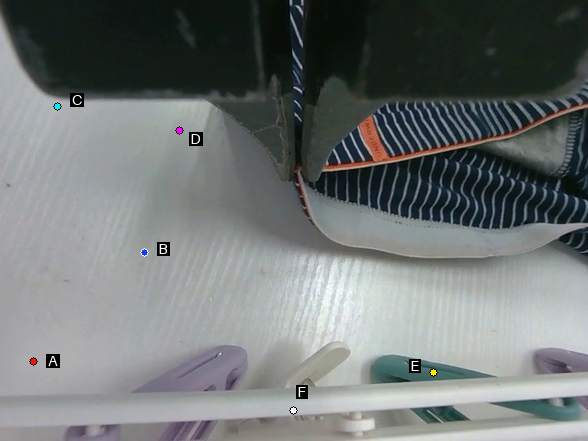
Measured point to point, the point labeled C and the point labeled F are 160 millimeters apart.
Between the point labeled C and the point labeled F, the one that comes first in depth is the point labeled F.
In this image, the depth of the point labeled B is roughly 169 millimeters.
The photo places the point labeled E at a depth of 160 millimeters.
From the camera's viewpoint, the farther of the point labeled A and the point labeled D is the point labeled D.
